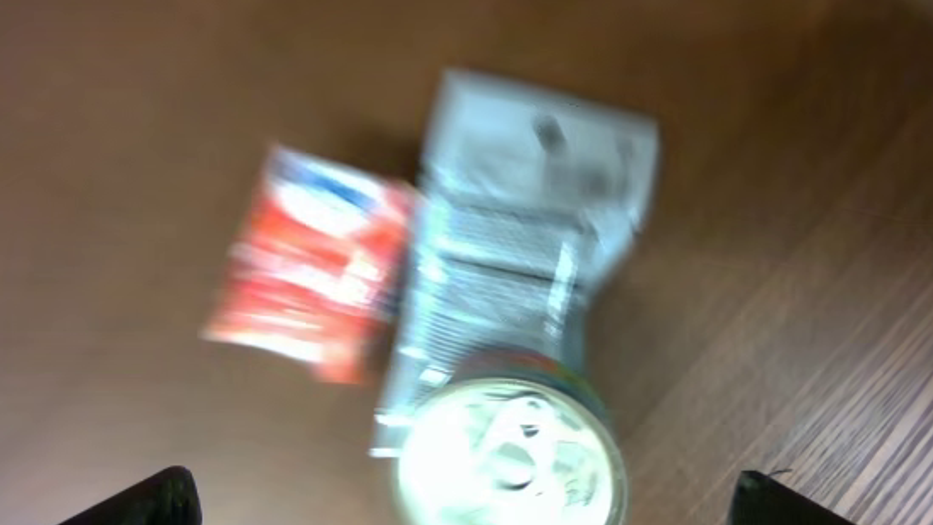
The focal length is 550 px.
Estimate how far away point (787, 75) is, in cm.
22.2
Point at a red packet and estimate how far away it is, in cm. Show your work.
Pixel: (320, 247)
Endpoints: (285, 354), (346, 167)
Span in pixels = √((346 - 285)² + (354 - 167)²) = 197 px
Actual span ≈ 7.0 cm
Depth = focal length × actual span / span in pixels = 550 × 7.0 / 197 = 19.5 cm
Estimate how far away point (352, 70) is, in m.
0.23
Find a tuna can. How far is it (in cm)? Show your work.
Pixel: (508, 466)
Endpoints: (411, 427), (624, 513)
Span in pixels = √((624 - 411)² + (513 - 427)²) = 230 px
Actual span ≈ 7.2 cm
Depth = focal length × actual span / span in pixels = 550 × 7.2 / 230 = 17.2 cm
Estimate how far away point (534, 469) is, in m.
0.18
